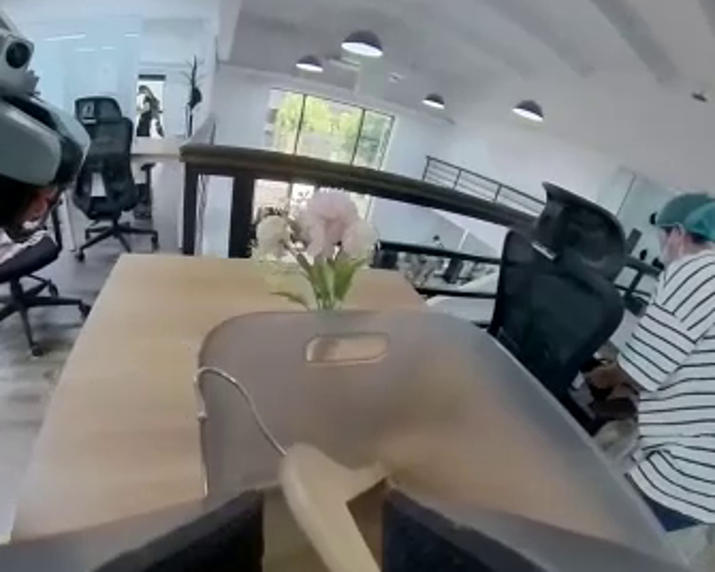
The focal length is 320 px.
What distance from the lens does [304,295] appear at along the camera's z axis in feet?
1.37

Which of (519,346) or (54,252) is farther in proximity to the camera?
(54,252)

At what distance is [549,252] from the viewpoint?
2.729 ft

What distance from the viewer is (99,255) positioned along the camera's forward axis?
2061 mm

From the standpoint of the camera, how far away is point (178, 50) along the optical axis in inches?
153.00

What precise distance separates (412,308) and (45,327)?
74.16 inches

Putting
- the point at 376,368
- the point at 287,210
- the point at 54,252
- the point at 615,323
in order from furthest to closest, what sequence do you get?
the point at 54,252
the point at 615,323
the point at 287,210
the point at 376,368

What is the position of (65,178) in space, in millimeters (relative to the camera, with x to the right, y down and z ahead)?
(-145, -61, 125)

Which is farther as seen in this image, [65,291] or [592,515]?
[65,291]

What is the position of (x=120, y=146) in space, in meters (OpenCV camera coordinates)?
(-1.585, -1.025, 1.839)

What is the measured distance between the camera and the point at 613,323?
67.8 cm

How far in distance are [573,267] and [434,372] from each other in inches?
27.81

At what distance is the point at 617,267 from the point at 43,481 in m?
1.14

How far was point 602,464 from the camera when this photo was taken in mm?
182

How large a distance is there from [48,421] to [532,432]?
0.55m

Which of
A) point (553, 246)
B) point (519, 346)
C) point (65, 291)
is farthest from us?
point (65, 291)

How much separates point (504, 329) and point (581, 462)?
954 mm

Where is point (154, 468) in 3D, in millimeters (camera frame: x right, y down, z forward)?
(-233, 206, 290)

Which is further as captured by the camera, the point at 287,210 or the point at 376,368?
the point at 287,210

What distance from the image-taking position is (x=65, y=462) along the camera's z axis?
25.0 cm

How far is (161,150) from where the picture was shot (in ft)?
6.67

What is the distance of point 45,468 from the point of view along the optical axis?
23.3 centimetres

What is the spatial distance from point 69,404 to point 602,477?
0.59 metres
